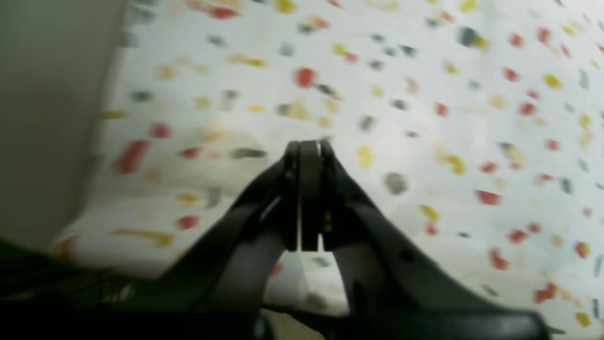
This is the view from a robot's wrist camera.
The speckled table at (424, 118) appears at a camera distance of 16 centimeters.
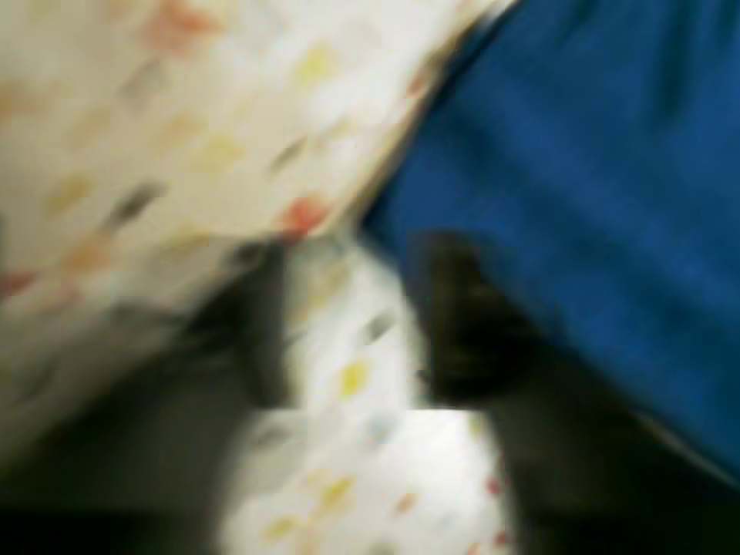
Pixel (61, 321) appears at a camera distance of 12 centimeters.
